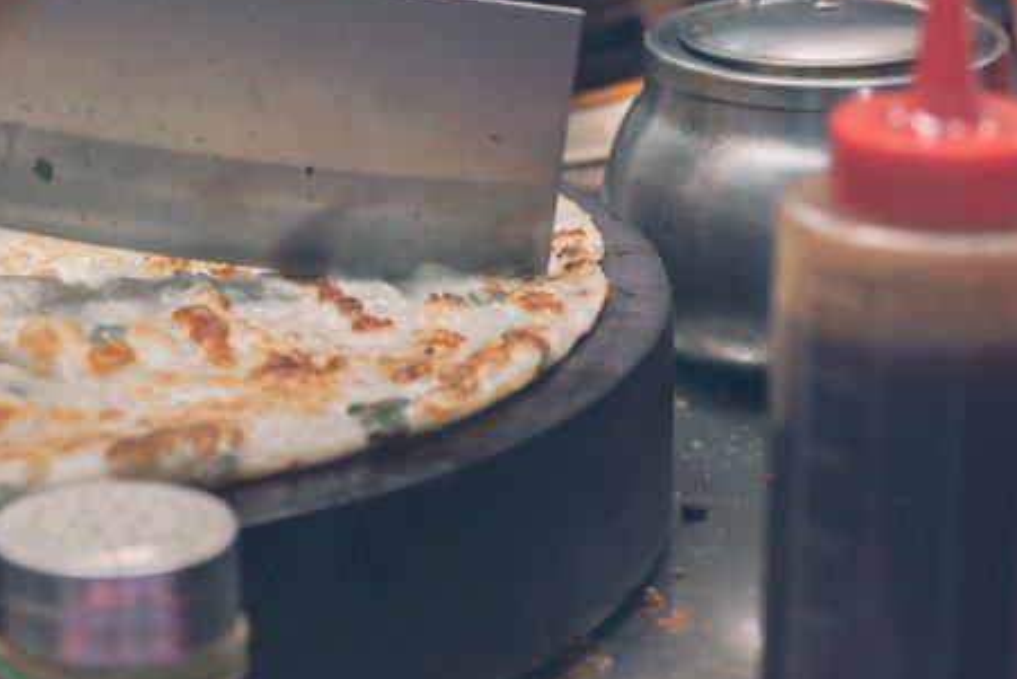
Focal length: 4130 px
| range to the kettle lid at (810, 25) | 1093 mm |
